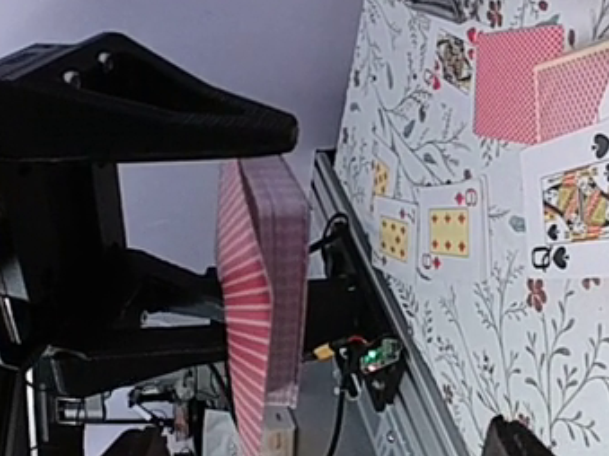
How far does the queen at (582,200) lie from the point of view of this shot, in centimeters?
Its depth is about 24.0 cm.
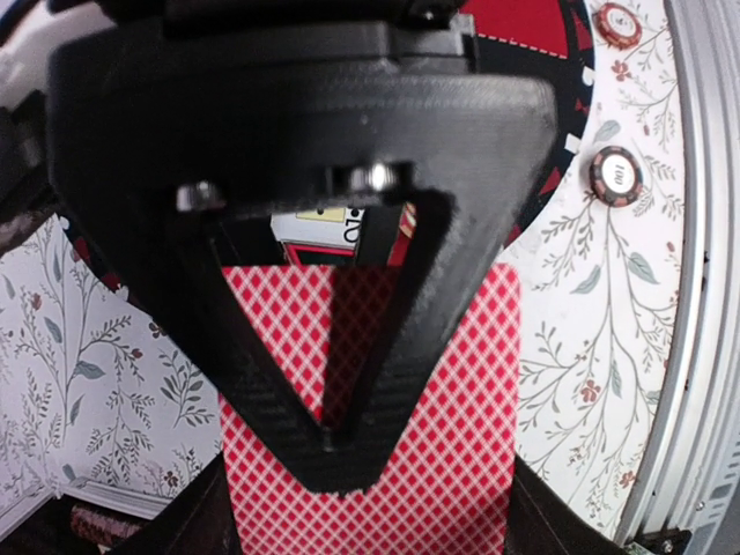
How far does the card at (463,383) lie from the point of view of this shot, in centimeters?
Its depth is about 7.2 cm.
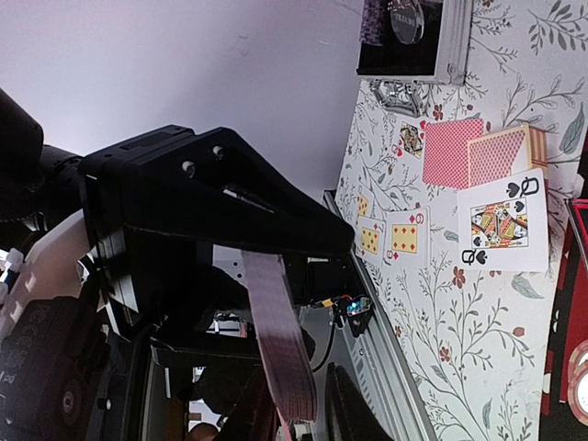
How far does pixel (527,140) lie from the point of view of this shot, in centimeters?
Its depth is about 15.8 cm.
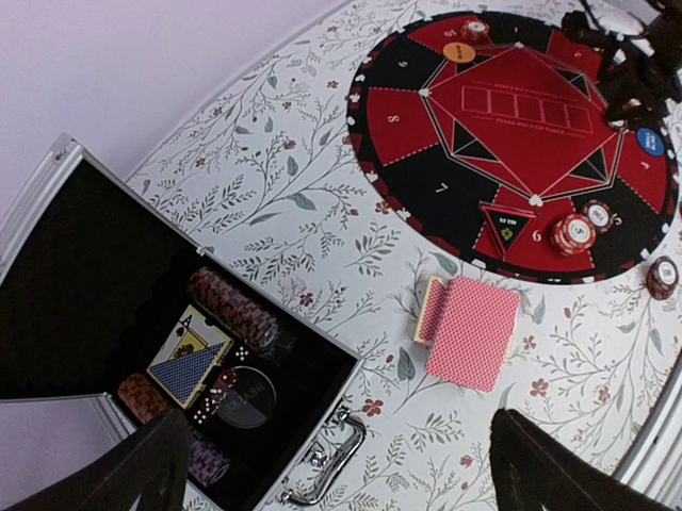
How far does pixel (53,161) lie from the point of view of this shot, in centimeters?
Its depth is about 16.9 cm.
